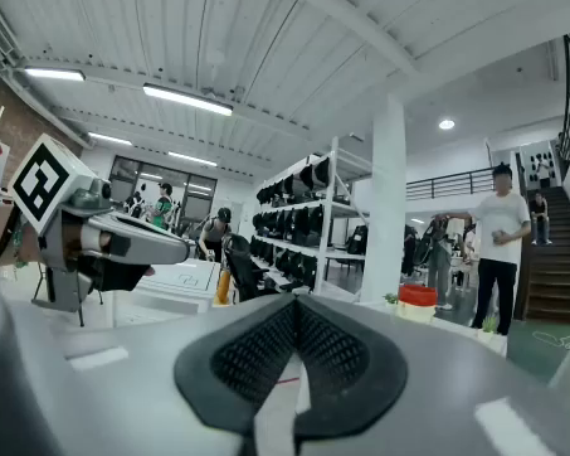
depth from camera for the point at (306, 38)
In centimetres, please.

121.0 centimetres

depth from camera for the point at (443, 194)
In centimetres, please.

513.3 centimetres

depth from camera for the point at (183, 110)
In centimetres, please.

270.3 centimetres

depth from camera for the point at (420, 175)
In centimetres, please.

574.5 centimetres

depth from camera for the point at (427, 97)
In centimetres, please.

386.1 centimetres

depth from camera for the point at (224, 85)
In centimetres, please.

200.3 centimetres

